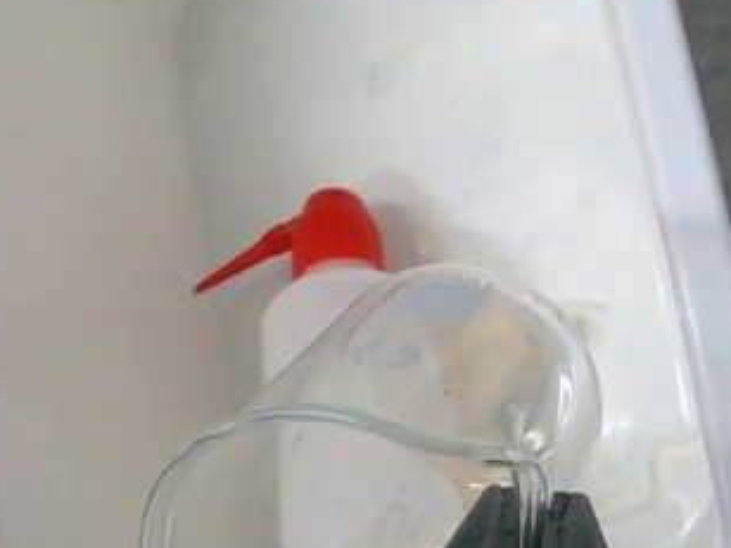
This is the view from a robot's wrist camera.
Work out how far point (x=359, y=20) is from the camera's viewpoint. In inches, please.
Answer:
17.5 in
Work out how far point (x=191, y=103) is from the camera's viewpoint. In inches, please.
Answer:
18.5 in
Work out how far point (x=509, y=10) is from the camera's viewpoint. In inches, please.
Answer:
16.5 in
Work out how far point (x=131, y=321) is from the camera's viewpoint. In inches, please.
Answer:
15.5 in
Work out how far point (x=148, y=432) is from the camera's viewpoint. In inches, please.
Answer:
15.0 in
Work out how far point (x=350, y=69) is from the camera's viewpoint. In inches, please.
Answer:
17.4 in
